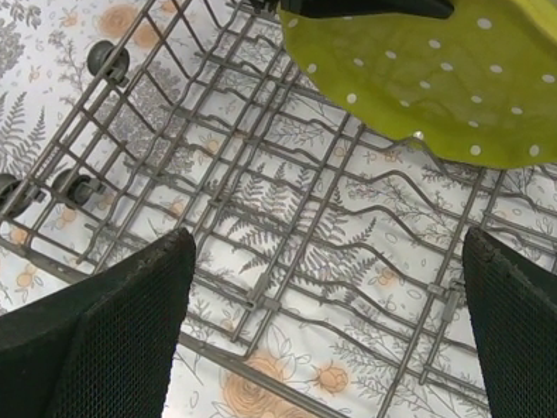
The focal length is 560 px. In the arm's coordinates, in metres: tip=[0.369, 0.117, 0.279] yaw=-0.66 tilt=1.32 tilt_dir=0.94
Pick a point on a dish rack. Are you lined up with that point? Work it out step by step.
Dish rack: at (205, 134)
Spot straight below the gripper: (375, 356)
Gap right in the image ≈ -0.140 m
Gap up in the image ≈ 0.182 m
Image right, in the arm's axes = (cos(yaw), sin(yaw)) = (cos(-0.66), sin(-0.66)) = (0.790, -0.613)
Image up, in the arm's axes = (-sin(yaw), cos(yaw)) = (0.613, 0.790)
Move = gap right × image right + gap up × image up = -0.140 × (0.790, -0.613) + 0.182 × (0.613, 0.790) = (0.001, 0.230) m
Target = tip + move = (0.369, 0.117) + (0.001, 0.230) = (0.370, 0.347) m
Distance to move = √(0.001² + 0.230²) = 0.230 m
Lined up (within 0.02 m)? 0.230 ≥ 0.02, so no
